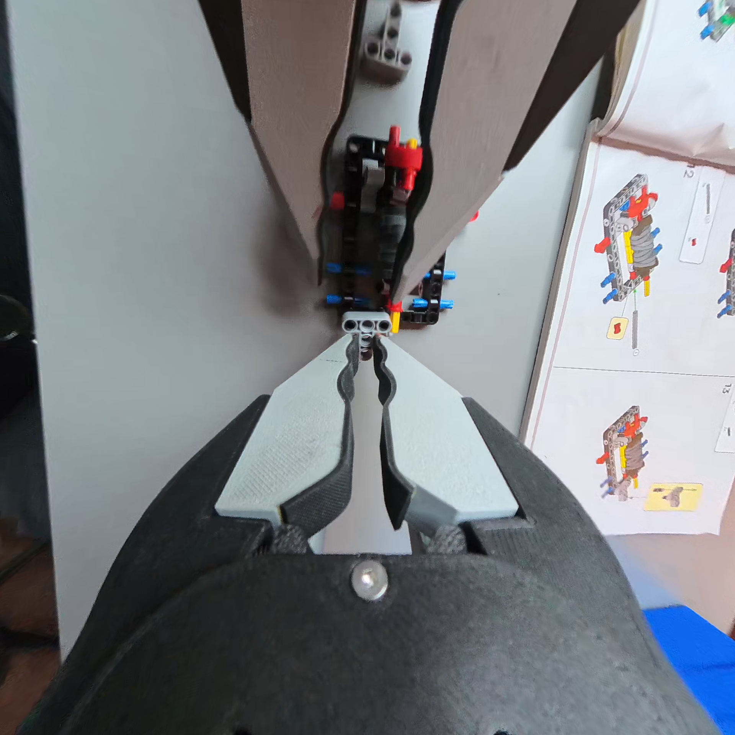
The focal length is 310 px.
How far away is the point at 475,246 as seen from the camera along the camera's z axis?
0.587ft

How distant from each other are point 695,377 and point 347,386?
267mm

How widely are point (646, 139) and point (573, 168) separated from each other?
0.121ft

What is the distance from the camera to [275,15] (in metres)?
0.068

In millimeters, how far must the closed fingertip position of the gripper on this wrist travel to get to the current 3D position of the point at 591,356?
158

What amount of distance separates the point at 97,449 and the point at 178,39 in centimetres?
20.4

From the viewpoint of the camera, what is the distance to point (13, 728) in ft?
2.940

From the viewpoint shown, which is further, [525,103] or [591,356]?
[591,356]

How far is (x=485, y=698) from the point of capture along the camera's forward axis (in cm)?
3.9

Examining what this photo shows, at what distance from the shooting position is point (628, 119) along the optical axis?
16.1 centimetres

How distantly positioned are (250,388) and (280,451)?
11.0 cm

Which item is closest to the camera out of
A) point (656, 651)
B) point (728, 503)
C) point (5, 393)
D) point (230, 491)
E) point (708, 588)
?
point (656, 651)

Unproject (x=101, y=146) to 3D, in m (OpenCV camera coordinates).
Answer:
(-0.121, -0.100, 0.140)

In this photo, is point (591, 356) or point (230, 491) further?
point (591, 356)

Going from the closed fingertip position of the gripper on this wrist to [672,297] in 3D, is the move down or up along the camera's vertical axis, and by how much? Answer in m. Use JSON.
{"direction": "up", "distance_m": 0.032}

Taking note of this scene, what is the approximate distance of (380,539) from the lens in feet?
0.707

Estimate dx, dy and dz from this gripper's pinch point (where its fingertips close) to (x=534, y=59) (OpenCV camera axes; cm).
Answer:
(3.9, -5.7, -8.1)

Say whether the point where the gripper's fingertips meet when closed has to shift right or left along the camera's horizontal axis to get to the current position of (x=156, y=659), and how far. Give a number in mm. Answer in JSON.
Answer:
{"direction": "left", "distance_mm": 28}

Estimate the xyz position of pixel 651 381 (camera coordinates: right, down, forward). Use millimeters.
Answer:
(201, 10, 218)

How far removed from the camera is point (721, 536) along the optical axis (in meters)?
0.274

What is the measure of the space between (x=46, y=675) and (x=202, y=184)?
144.0 centimetres

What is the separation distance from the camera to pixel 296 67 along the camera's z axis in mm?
75

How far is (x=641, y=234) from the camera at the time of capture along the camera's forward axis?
19.0 cm

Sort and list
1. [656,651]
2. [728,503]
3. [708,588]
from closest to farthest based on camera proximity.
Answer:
[656,651]
[728,503]
[708,588]

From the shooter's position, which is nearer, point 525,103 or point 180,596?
point 180,596

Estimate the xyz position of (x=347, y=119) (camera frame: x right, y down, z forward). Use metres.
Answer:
(-0.010, -0.123, 0.153)

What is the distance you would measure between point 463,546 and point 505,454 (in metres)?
0.028
